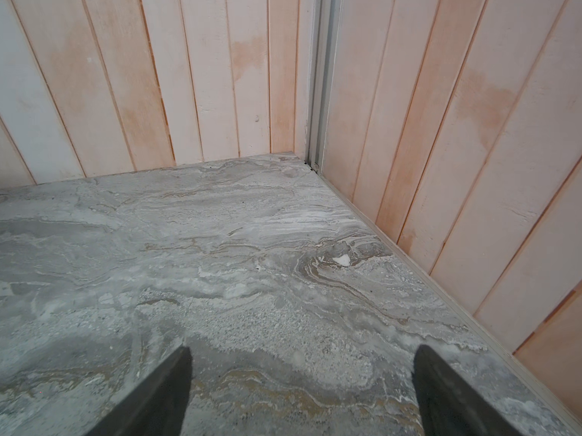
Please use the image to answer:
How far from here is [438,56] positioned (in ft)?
0.962

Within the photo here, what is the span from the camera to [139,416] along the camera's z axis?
67 millimetres

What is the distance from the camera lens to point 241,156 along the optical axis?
0.526 m

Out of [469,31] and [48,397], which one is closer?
[48,397]

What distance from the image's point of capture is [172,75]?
0.415 metres

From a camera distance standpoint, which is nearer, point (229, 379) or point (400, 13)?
point (229, 379)

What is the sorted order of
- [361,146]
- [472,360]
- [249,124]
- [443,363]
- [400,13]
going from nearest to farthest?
[443,363], [472,360], [400,13], [361,146], [249,124]

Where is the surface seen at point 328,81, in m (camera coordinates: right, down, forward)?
(0.073, -0.246, 0.479)

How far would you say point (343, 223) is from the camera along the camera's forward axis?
36.8 cm

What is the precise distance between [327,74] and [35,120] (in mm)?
462

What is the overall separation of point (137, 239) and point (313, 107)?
1.259 ft

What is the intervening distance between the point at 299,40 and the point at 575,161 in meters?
0.428

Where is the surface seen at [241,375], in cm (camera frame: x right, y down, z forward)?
(-3.9, 11.8, 20.8)

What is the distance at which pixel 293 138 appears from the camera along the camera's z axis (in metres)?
0.551

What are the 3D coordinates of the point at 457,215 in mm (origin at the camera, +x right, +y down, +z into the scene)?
(209, -3, 309)

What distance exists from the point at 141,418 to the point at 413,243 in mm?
387

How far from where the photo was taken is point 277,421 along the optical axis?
186mm

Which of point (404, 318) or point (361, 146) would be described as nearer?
point (404, 318)

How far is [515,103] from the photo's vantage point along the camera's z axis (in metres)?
0.234

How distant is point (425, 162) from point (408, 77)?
111mm

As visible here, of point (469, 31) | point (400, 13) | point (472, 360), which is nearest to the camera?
point (472, 360)

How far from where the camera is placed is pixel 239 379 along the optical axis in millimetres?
205

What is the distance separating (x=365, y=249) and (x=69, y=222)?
38.9 cm
